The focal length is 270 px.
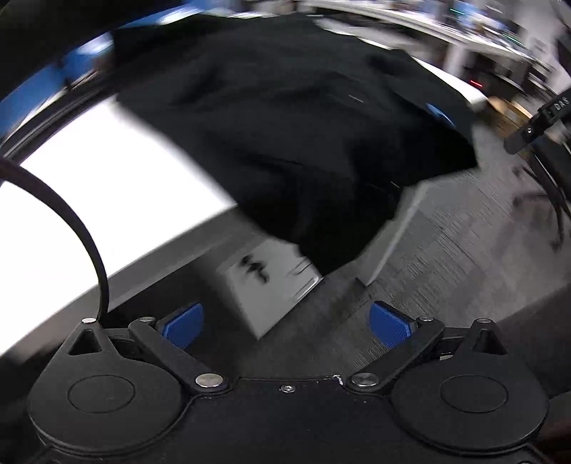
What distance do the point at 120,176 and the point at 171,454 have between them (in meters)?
0.232

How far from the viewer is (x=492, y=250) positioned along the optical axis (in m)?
0.967

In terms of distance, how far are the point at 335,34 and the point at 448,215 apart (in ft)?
3.180

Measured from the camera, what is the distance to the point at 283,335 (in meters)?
0.829

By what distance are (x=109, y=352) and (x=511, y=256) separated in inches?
55.98

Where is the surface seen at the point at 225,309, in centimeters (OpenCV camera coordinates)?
(-22.2, 24.0, 87.8)

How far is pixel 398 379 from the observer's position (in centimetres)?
6.1

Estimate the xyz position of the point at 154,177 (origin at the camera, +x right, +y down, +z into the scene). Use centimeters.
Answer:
(-11.1, -5.0, 19.4)

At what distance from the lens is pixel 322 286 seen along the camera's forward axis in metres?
0.916

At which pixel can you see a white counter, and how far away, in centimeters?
[89, 186], 19.8 centimeters

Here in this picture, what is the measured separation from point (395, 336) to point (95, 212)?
0.758ft

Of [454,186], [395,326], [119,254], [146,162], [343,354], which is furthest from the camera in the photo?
[454,186]

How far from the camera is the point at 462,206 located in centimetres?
111.5

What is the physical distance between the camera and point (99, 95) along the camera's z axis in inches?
13.20

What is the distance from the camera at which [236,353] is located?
2.626 ft

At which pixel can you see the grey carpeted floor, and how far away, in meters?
(464, 257), 0.956 meters

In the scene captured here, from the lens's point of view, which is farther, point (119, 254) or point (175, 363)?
point (119, 254)

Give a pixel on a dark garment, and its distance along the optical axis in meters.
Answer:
[286, 136], 0.208 meters

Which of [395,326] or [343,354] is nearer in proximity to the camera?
[395,326]

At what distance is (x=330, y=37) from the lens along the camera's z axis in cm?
39.5
